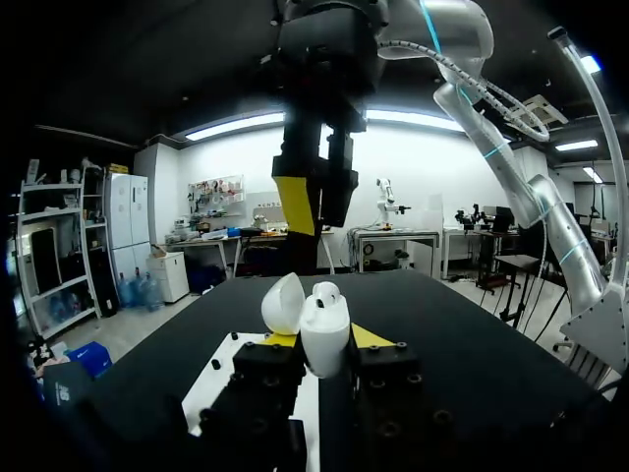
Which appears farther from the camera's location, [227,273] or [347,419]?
[227,273]

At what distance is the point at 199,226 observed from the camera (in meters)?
2.96

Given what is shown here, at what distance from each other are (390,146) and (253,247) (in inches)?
102.09

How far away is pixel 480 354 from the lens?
0.22 metres

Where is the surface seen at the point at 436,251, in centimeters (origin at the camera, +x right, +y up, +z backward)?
(137.0, -4.6, -238.7)

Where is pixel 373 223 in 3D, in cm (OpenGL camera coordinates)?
(67.7, 35.9, -306.2)

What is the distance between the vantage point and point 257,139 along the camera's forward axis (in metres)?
2.94

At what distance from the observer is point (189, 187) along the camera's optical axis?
3.00m

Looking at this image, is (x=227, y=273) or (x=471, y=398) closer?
(x=471, y=398)

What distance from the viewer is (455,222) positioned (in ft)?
9.93

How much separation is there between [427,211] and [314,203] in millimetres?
3192

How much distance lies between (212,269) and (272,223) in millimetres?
1132

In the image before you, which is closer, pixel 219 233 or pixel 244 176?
pixel 219 233

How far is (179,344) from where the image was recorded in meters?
0.27

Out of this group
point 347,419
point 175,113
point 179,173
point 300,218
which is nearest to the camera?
point 300,218

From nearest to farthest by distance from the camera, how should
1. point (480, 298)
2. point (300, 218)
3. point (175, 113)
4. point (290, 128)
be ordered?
point (290, 128) < point (300, 218) < point (480, 298) < point (175, 113)

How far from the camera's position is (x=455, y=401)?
15.1 cm

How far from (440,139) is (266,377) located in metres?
3.99

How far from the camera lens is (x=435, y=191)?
9.832ft

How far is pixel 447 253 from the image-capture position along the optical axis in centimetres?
274.7

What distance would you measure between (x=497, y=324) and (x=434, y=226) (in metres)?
2.75

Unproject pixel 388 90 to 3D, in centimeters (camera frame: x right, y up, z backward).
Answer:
(86.2, 225.8, -227.3)

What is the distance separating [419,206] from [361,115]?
3.26 m
